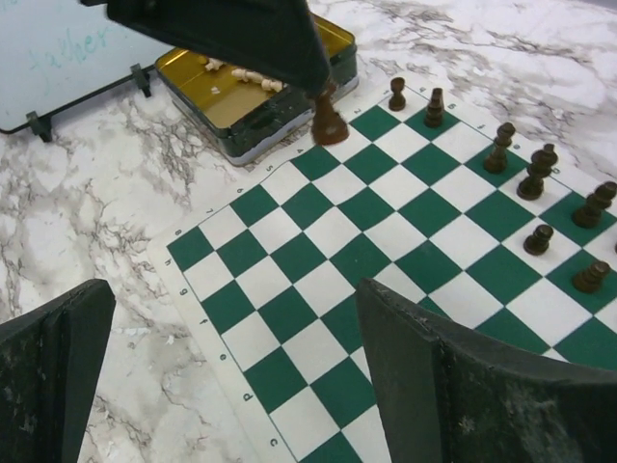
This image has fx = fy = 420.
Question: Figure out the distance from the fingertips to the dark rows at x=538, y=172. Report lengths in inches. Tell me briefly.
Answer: Roughly 11.1 inches.

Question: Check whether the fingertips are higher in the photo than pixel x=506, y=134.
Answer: No.

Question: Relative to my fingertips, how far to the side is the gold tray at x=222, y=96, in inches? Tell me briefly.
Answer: Something like 0.9 inches to the left.

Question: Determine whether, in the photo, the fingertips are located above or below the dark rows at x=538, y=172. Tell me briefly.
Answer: The fingertips appear below the dark rows at x=538, y=172 in the photo.

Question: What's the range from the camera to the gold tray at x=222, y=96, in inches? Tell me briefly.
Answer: 19.7 inches.

